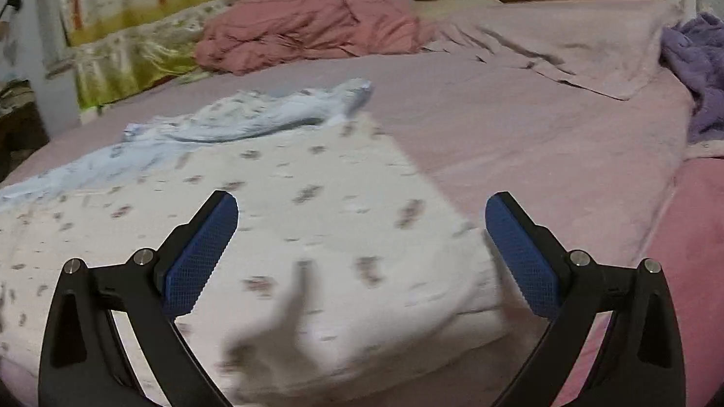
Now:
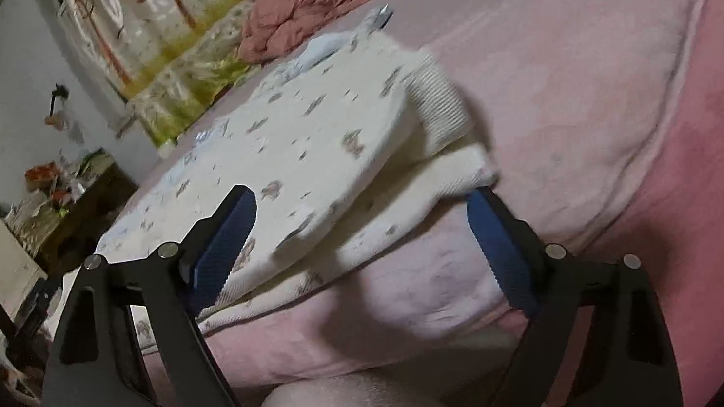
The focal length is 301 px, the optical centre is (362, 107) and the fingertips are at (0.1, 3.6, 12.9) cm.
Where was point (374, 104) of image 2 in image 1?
[389, 231]
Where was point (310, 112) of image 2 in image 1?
[304, 202]
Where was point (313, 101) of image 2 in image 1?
[306, 188]
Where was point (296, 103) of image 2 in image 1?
[281, 177]
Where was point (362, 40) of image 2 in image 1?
[362, 132]
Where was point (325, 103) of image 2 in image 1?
[324, 199]
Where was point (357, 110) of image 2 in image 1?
[368, 230]
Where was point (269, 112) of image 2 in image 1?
[246, 174]
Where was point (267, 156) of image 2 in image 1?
[252, 239]
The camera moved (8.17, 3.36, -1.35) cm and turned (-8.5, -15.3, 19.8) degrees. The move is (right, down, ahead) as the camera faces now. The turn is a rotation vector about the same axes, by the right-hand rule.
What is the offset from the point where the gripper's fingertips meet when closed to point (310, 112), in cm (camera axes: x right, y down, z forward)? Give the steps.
Same point in image 1: (304, 202)
Lens distortion: small
Corrected for the turn = (304, 202) rotated by (8.5, 15.3, -19.8) degrees = (411, 155)
Parallax in x = 411 - 310 = 101 px
Pixels from centre = 411 - 362 = 49 px
Depth = (focal length * move right - pixels from centre * move ahead) / parallax = (301 * 8.17 - 49 * (-1.35)) / 101 = (2459.17 - (-66.15)) / 101 = 2525.32 / 101 = 25.0 cm
Right of the camera = (x - centre x) * depth / focal length = (310 - 362) * 25.0 / 301 = -4.3 cm
Down from the camera = (y - centre y) * depth / focal length = (112 - 107) * 25.0 / 301 = 0.4 cm
Offset = (right, down, depth) - fingertips = (-4.3, 0.4, 25.0) - (0.1, 3.6, 12.9) = (-4.4, -3.2, 12.1) cm
Between the fingers? no
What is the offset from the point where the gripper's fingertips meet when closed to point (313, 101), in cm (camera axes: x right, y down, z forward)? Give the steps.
Same point in image 1: (306, 188)
Lens distortion: small
Corrected for the turn = (306, 188) rotated by (8.5, 15.3, -19.8) degrees = (408, 142)
Parallax in x = 408 - 313 = 95 px
Pixels from centre = 408 - 362 = 46 px
Depth = (focal length * move right - pixels from centre * move ahead) / parallax = (301 * 8.17 - 46 * (-1.35)) / 95 = (2459.17 - (-62.1)) / 95 = 2521.27 / 95 = 26.5 cm
Right of the camera = (x - centre x) * depth / focal length = (313 - 362) * 26.5 / 301 = -4.3 cm
Down from the camera = (y - centre y) * depth / focal length = (101 - 107) * 26.5 / 301 = -0.5 cm
Offset = (right, down, depth) - fingertips = (-4.3, -0.5, 26.5) - (0.1, 3.6, 12.9) = (-4.4, -4.1, 13.6) cm
Between the fingers? no
